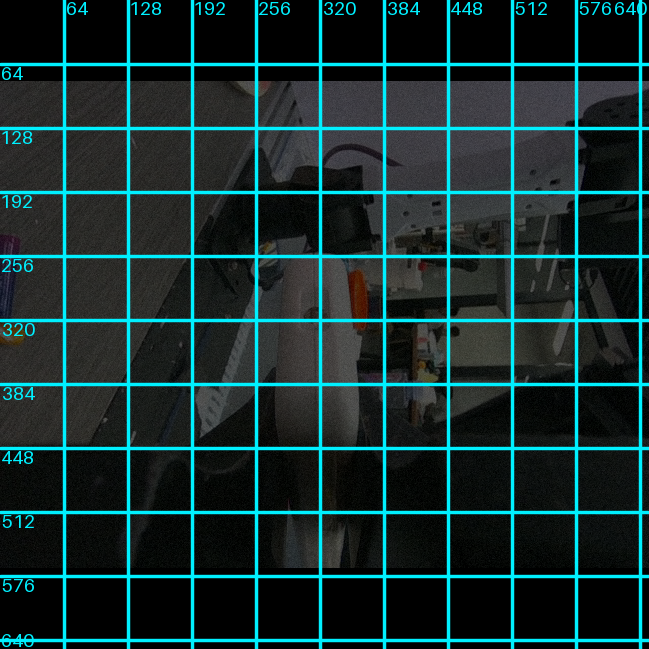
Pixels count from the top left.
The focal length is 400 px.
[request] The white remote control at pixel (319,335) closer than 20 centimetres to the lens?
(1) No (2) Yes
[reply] (2) Yes
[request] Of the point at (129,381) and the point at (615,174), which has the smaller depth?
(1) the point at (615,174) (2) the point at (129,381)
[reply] (2) the point at (129,381)
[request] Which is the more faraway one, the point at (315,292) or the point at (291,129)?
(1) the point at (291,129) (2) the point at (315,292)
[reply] (1) the point at (291,129)
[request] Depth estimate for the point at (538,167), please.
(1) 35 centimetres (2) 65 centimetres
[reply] (1) 35 centimetres
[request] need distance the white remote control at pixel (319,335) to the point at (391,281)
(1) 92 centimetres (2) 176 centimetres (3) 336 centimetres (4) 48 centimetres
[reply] (1) 92 centimetres
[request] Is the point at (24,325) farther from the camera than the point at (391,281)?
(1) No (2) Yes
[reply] (1) No
